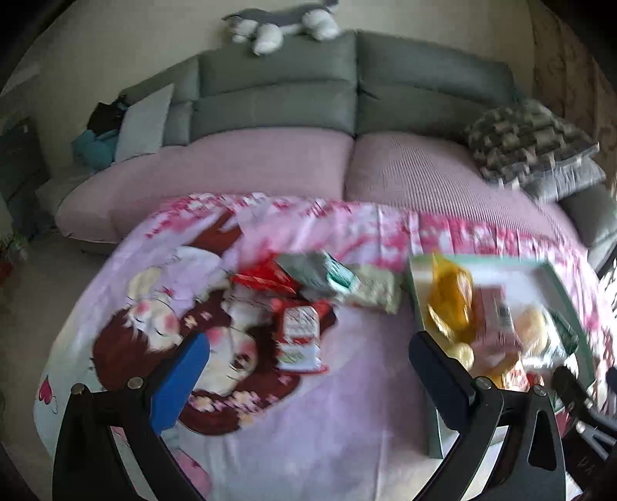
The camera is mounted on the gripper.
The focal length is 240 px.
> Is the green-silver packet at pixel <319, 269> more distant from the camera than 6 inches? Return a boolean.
true
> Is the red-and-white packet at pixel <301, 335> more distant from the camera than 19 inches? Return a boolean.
false
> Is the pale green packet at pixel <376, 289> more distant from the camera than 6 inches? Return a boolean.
true
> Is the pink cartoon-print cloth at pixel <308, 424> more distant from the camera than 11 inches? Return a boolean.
false
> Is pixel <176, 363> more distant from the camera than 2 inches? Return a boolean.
true
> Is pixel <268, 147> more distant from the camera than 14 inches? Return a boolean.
true
